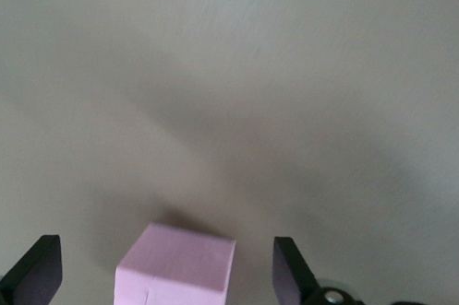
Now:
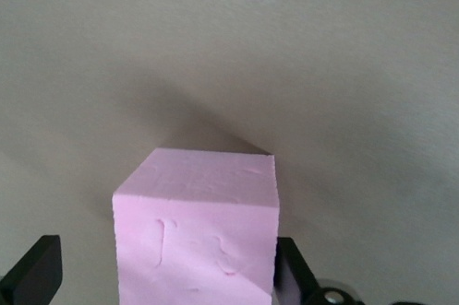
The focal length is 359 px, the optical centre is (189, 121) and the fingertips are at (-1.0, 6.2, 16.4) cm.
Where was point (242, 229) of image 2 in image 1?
[199, 304]
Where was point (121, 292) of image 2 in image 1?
out of view
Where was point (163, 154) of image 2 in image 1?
[154, 231]
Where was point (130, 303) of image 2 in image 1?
out of view
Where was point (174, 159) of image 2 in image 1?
[161, 238]
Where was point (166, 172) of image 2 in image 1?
[155, 251]
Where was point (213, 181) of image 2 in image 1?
[186, 264]
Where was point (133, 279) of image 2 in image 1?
out of view
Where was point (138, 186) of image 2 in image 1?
[134, 262]
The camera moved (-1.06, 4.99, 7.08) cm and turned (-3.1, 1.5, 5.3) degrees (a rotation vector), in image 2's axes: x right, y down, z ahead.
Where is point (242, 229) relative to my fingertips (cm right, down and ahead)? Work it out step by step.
Same point in image 1: (199, 304)
Lens distortion: small
Corrected for the turn = (199, 304) rotated by (3.1, -1.5, -5.3) degrees = (205, 279)
Shift in y = 279 - 229 = 50 px
Pixels from centre = 279 - 121 = 158 px
Depth = (focal length * move down - pixels from centre * move ahead) / shift = (359 * 4.99 - 158 * 7.08) / 50 = (1791.41 - 1118.64) / 50 = 672.77 / 50 = 13.5 cm
Right of the camera = (x - centre x) * depth / focal length = (242 - 189) * 13.5 / 359 = 2.0 cm
Down from the camera = (y - centre y) * depth / focal length = (229 - 121) * 13.5 / 359 = 4.1 cm
Offset = (right, down, depth) - fingertips = (2.0, 4.1, 13.5) - (-1.0, 6.2, 16.4) = (3.0, -2.1, -2.9) cm
Between the fingers? no
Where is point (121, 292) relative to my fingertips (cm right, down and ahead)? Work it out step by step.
Same point in image 1: out of view, so can't triangulate
Depth ~ 14.9 cm
Right of the camera = (x - centre x) * depth / focal length = (121 - 189) * 14.9 / 359 = -2.8 cm
Down from the camera = (y - centre y) * depth / focal length = (292 - 121) * 14.9 / 359 = 7.1 cm
Offset = (right, down, depth) - fingertips = (-2.8, 7.1, 14.9) - (-1.0, 6.2, 16.4) = (-1.8, 0.9, -1.5) cm
Between the fingers? yes
